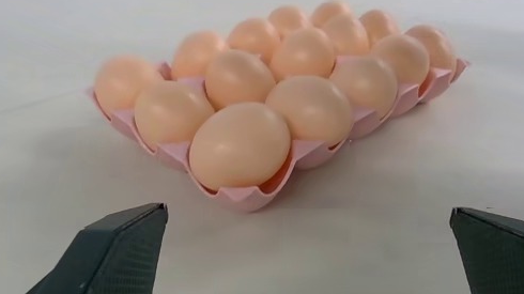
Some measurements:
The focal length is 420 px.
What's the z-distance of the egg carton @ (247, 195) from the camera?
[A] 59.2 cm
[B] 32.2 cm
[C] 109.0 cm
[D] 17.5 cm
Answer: D
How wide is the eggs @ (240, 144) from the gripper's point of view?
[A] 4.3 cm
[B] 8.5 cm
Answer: A
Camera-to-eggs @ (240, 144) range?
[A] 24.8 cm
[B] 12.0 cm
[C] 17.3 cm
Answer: C
